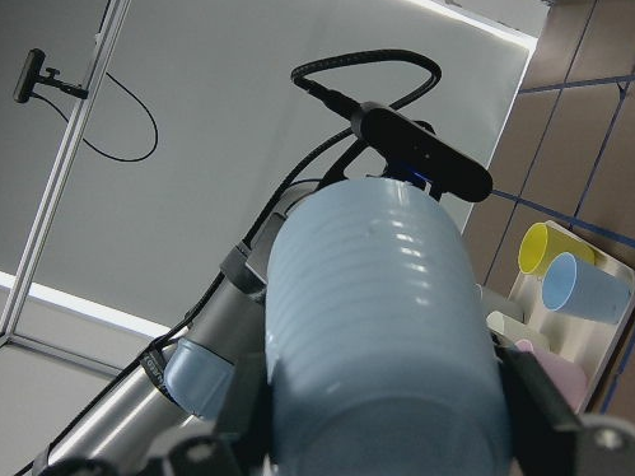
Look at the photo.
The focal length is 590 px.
The span of the cup located at column 578, row 290 from edge to edge is 2.5 inches.
The scene depth at the cup located at column 578, row 290 is 27.7 inches.
